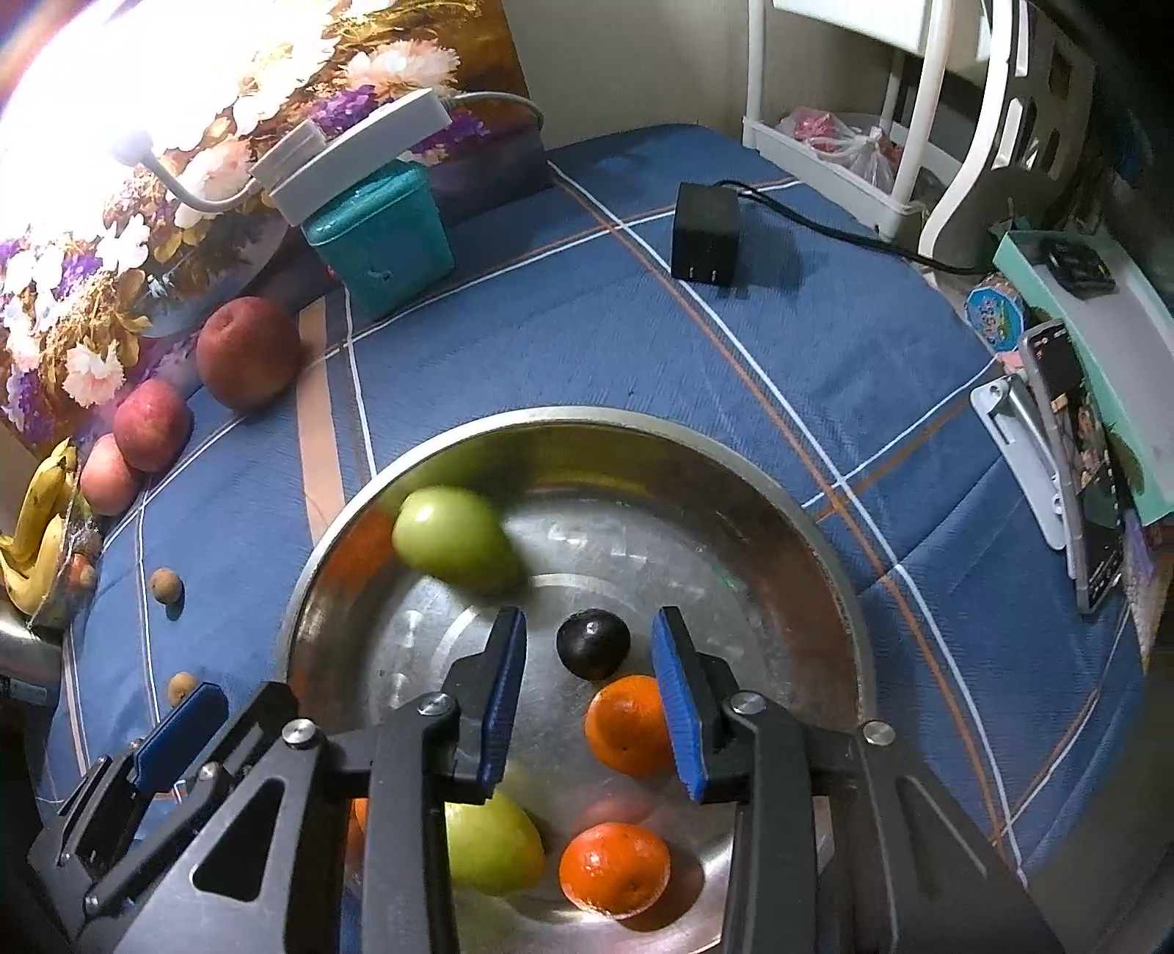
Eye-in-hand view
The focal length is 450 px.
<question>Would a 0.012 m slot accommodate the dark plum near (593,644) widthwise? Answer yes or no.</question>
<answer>No.</answer>
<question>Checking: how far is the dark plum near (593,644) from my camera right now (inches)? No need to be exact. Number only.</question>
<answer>6</answer>
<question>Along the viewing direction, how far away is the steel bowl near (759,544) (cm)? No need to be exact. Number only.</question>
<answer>17</answer>
